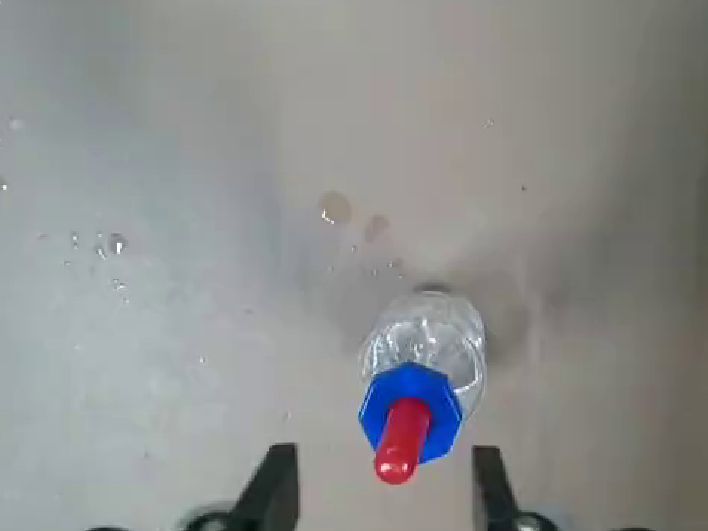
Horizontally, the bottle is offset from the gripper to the right.
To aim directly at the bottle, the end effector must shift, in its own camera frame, up.
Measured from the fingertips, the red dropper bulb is four centimetres away.
